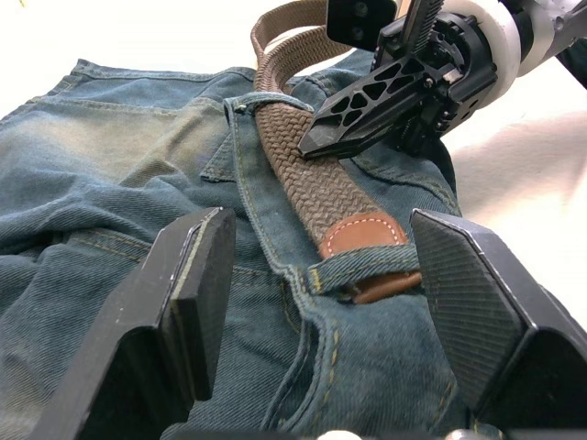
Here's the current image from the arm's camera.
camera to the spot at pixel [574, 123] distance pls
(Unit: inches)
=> 11.1 inches
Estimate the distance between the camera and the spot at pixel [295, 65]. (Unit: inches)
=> 9.3 inches
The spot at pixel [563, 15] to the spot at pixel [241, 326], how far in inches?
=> 9.1 inches
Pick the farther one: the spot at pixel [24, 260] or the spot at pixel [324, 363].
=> the spot at pixel [24, 260]
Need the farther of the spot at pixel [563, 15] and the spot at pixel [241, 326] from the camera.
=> the spot at pixel [563, 15]
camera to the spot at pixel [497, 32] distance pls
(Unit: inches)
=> 6.8 inches
